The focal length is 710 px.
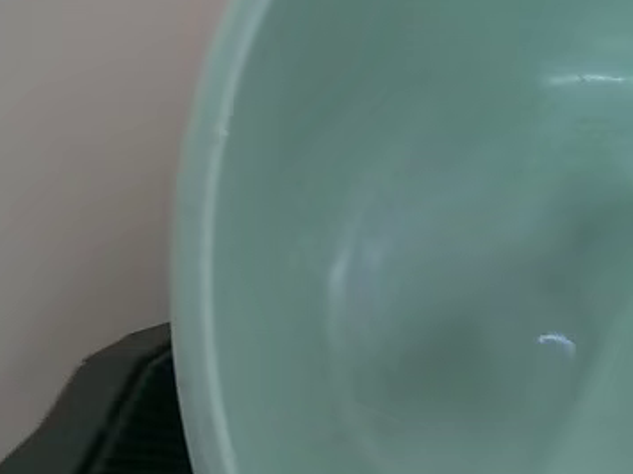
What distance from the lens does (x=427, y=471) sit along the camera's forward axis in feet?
0.366

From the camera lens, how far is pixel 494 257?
119mm

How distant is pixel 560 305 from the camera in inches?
4.72

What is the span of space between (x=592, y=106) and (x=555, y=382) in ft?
0.162

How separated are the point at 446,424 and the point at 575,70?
0.065 meters

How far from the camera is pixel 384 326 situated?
0.369ft

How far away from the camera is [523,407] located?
117 millimetres

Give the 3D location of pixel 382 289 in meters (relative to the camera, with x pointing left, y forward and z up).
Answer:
(-0.011, 0.113, -0.008)

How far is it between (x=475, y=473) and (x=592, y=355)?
0.030 meters

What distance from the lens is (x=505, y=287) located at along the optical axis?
0.388ft

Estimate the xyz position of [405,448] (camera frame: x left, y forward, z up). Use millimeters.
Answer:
(-14, 111, -34)

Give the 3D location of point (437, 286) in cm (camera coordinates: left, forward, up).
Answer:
(-2.0, 11.6, -0.8)

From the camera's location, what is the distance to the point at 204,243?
0.068 m

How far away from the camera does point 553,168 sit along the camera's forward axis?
0.121 meters

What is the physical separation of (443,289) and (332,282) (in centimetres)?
2.0

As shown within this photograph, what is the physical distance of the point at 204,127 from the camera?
0.216 ft

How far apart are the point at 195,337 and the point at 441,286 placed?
58 mm
